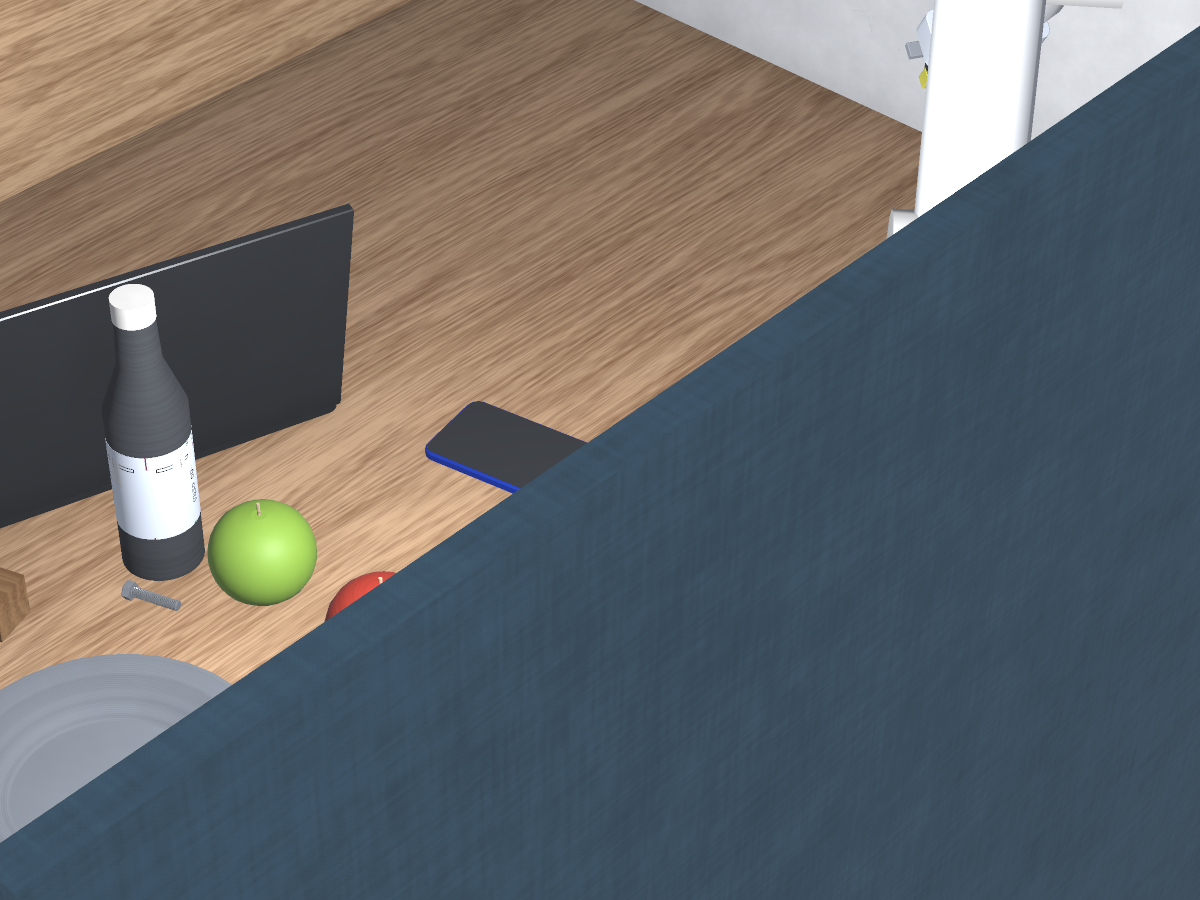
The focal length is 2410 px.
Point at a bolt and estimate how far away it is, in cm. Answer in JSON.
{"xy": [148, 596], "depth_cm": 171.7}
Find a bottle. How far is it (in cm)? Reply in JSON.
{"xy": [150, 447], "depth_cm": 166.4}
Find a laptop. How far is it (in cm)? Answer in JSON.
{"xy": [215, 337], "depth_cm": 175.4}
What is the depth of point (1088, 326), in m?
1.206
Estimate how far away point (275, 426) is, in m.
1.871
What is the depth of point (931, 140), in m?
1.664
